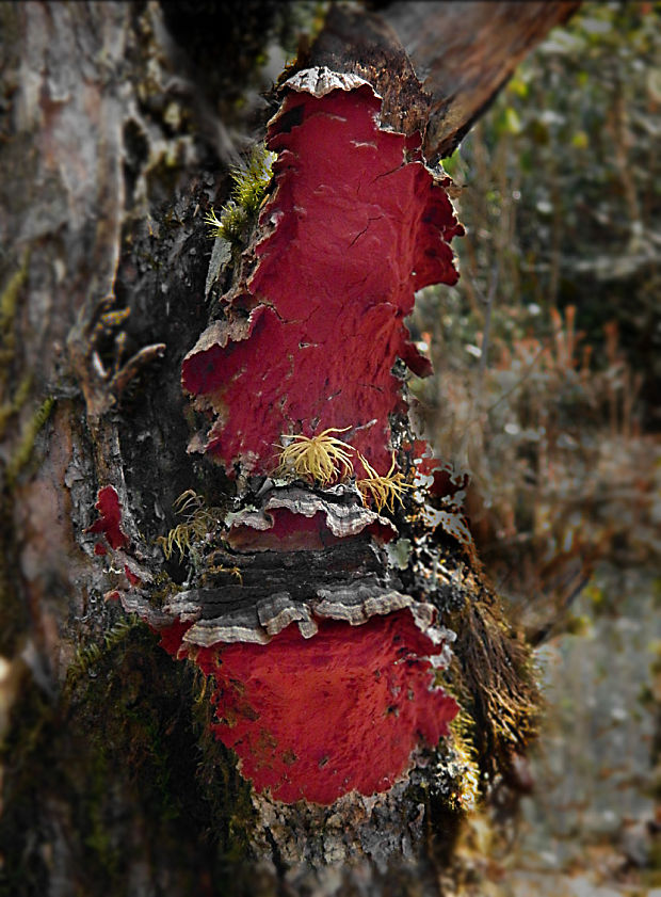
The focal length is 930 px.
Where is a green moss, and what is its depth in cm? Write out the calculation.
Position in the image: (243, 197)
Opposite edges: (222, 238), (267, 149)
Span in the image = √((267 - 222)² + (238 - 149)²) = 100 px
True span ≈ 3.7 cm
Distance = focal length × true span / span in the image = 930 × 3.7 / 100 = 34.4 cm
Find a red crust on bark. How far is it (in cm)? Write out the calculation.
Position in the image: (326, 287)
Opposite edges: (265, 473), (377, 98)
Span in the image = √((377 - 265)² + (473 - 98)²) = 391 px
True span ≈ 14.1 cm
Distance = focal length × true span / span in the image = 930 × 14.1 / 391 = 33.5 cm
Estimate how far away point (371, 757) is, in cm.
37.2
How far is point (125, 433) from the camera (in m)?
0.363
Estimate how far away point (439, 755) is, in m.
0.409
